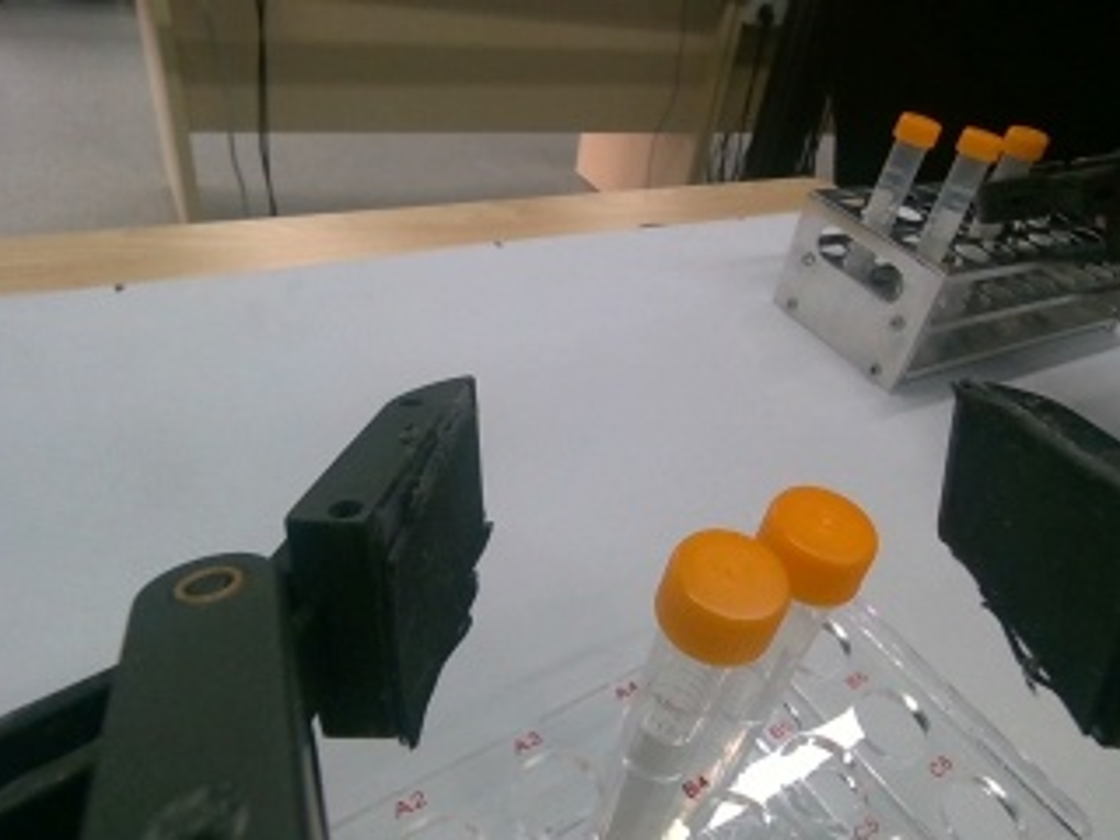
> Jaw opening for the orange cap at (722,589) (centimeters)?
2.0 cm
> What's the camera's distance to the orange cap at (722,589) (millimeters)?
122 mm
